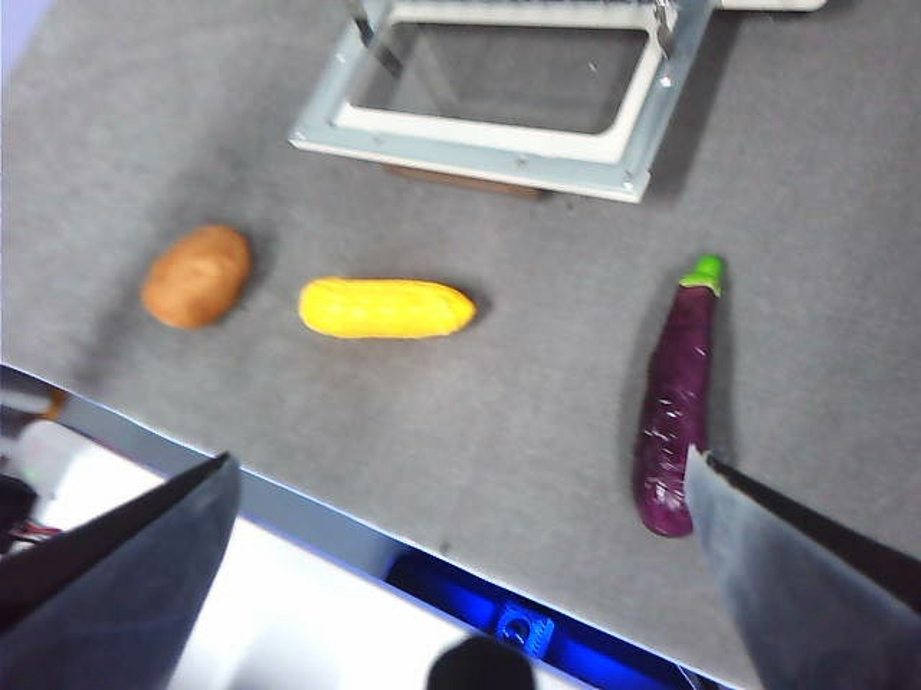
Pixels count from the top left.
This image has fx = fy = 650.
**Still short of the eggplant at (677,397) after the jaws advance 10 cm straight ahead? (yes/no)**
Yes.

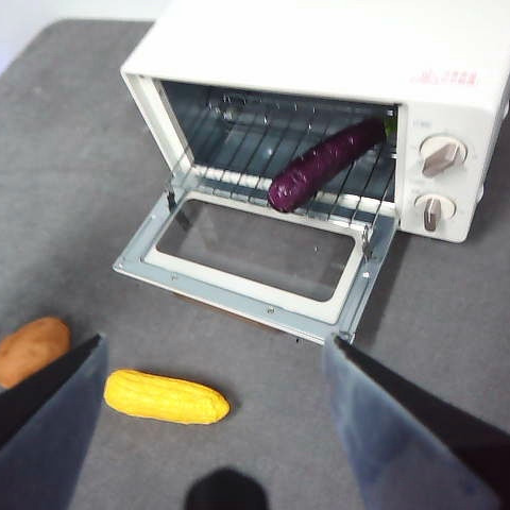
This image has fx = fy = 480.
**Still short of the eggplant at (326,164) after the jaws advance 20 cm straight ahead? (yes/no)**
Yes.

